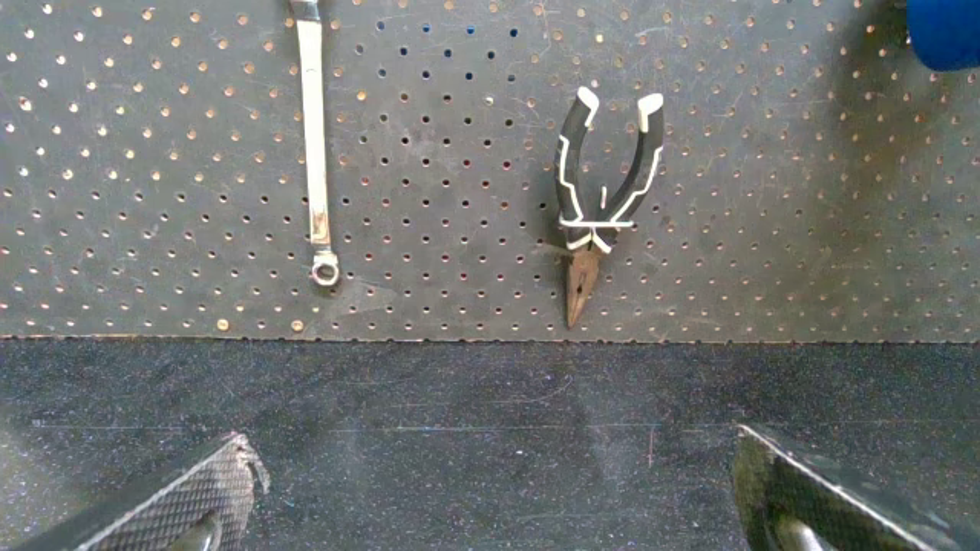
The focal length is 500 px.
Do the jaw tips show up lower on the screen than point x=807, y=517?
no
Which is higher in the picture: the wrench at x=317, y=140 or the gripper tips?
the wrench at x=317, y=140
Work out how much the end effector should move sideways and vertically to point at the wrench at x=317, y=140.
left 0.111 metres / up 0.015 metres
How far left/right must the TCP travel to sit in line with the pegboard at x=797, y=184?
right 0.199 metres
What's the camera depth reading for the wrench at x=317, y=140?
roughly 0.295 metres
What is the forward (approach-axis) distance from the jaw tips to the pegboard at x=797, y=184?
roughly 0.271 metres
